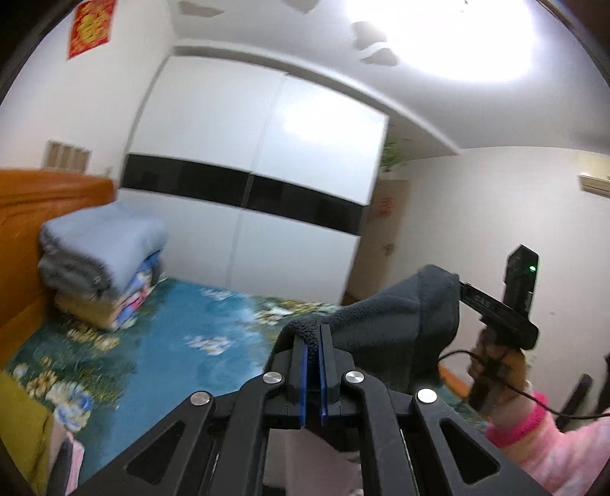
### How far away from the viewer does point x=286, y=88 sit?
1.31 m

### How far away from the viewer does point x=285, y=419 sit?
0.07 m

### How far away from the viewer does point x=322, y=210 sit?
1.73 m

### How far away from the viewer does point x=182, y=269 sit?
1.50 m

### How far away from the viewer does point x=394, y=153 sit?
2.01 m

### How far away from the viewer does point x=472, y=190 sit?
1.59 m

### How far off is point x=454, y=145 from whoever took this picture?
1.67 m

### If I drew a straight line from point x=472, y=190 to point x=182, y=269, how long would it be?
2.41 m

